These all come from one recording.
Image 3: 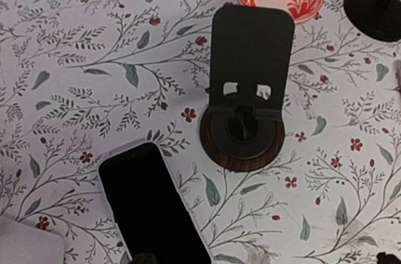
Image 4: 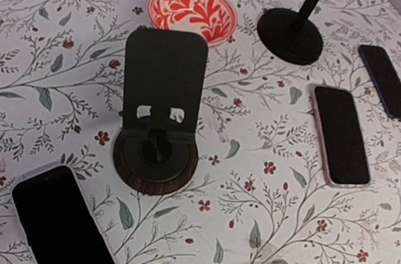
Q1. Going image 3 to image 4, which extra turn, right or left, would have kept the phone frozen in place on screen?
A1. Left

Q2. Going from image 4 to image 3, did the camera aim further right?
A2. No

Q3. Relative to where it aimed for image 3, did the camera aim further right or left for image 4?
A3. Right

